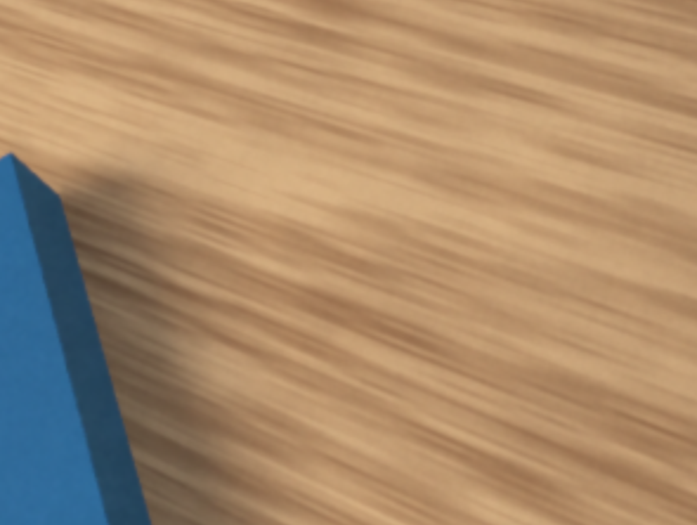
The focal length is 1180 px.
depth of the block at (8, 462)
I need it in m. 0.297 metres from the camera.
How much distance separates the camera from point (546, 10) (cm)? About 34.2 centimetres from the camera.
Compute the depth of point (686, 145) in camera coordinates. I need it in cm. Somewhere near 31.7 centimetres.
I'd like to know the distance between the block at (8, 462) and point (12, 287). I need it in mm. Estimated: 50 millimetres.
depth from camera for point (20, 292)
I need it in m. 0.316 metres, roughly.
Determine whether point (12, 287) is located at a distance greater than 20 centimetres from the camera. Yes.
